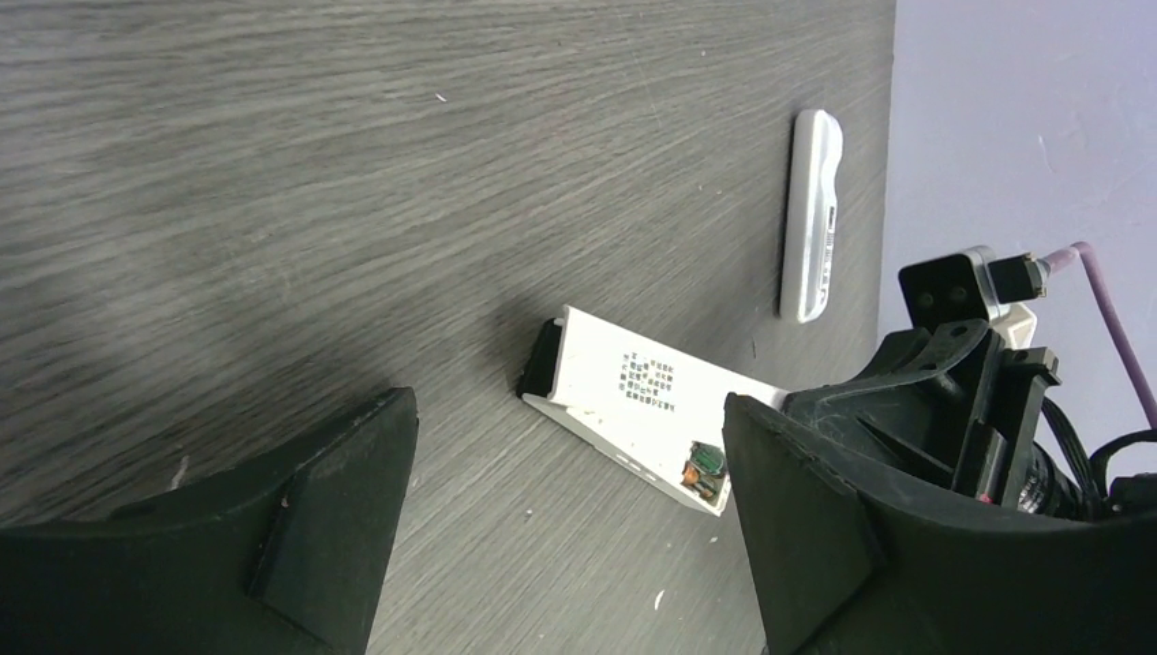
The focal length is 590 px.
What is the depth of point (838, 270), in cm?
50.5
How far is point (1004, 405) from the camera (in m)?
0.259
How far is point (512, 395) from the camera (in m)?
0.187
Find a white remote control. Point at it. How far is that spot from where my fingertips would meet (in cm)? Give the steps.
Where the fingertips would meet: at (565, 401), depth ≈ 14.9 cm
White remote control: at (817, 149), depth ≈ 35.7 cm
Forward = object depth - fingertip depth = 35.7 - 14.9 = 20.8 cm
Right of the fingertips ≈ 14.9 cm
Down from the fingertips ≈ -12.7 cm
Straight-line distance = sqrt(forward^2 + right^2 + down^2) = sqrt(20.8^2 + 14.9^2 + (-12.7)^2) = 28.6 cm
